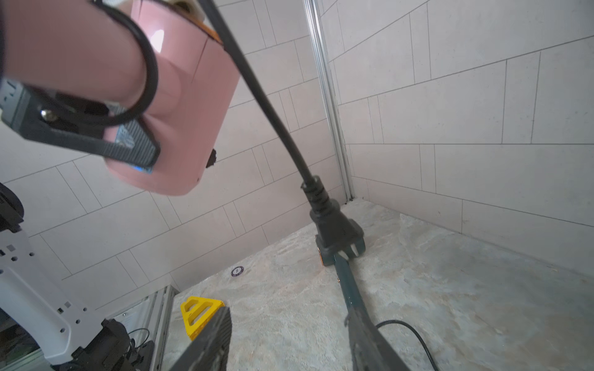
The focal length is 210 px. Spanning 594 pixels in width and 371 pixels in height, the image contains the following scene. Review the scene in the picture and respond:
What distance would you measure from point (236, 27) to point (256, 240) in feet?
2.129

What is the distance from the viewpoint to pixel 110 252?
0.630m

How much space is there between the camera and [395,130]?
57.9 cm

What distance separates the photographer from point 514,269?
0.377 m

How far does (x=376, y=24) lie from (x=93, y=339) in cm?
82.7

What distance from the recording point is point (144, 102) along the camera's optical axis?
11.5 centimetres

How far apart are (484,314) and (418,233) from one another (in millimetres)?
223

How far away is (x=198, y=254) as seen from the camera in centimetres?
72.4

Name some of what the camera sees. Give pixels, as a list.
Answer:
- cord (152, 68)

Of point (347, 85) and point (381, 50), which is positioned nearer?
point (381, 50)

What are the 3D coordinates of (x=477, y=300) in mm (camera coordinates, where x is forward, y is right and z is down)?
(352, 322, 165)

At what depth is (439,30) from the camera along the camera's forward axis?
404 mm

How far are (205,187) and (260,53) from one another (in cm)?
43.7

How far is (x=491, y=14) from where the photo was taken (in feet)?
1.112

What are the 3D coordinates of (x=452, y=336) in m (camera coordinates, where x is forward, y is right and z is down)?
(0.320, 0.254, 0.201)

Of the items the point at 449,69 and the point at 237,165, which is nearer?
the point at 449,69

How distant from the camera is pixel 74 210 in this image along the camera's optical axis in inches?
22.73

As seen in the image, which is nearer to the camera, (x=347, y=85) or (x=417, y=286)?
(x=417, y=286)
